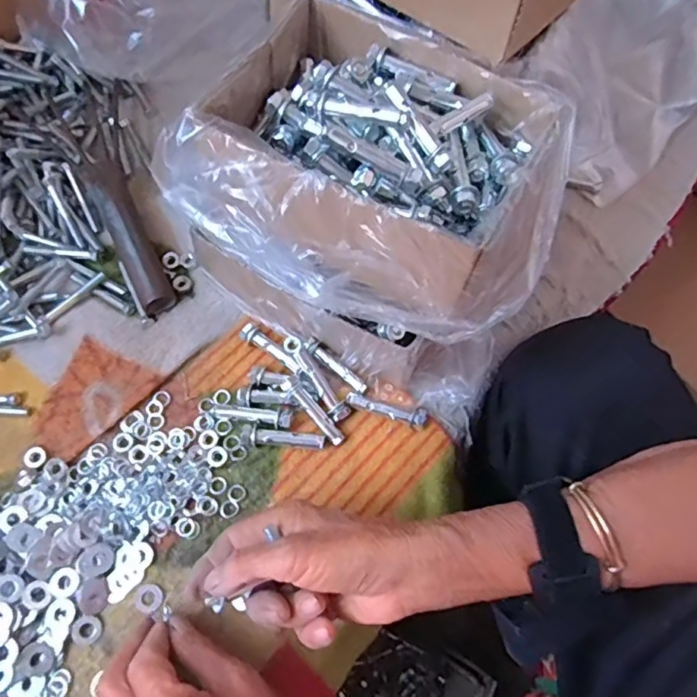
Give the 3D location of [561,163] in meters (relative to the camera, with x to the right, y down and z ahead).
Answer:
(0.118, -0.102, 0.320)

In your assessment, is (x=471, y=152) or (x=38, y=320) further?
(x=38, y=320)

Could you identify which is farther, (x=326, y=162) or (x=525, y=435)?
(x=525, y=435)

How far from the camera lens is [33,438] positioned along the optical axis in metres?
0.396

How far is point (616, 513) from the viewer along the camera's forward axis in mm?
309

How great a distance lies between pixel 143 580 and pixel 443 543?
7.70 inches

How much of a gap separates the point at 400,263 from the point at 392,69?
0.136 meters

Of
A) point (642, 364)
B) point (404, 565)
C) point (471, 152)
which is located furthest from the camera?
point (642, 364)

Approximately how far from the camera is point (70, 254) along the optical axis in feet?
1.476

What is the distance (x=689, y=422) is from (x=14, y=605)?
0.427 metres

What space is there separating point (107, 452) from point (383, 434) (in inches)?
7.50

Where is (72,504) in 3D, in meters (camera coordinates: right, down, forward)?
(-0.181, 0.102, 0.379)

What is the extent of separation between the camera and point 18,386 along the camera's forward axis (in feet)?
1.343

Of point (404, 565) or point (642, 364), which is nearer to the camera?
point (404, 565)

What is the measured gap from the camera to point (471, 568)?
0.304m

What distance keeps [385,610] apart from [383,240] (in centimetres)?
19.7

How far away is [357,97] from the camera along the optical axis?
1.083 feet

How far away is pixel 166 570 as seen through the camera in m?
0.371

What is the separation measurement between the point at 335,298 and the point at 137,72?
342mm

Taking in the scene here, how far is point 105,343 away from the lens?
0.427 m

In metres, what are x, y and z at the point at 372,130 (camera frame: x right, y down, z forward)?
(0.013, -0.121, 0.322)

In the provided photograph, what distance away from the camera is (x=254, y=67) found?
0.328 metres

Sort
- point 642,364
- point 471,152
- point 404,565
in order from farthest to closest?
point 642,364
point 471,152
point 404,565
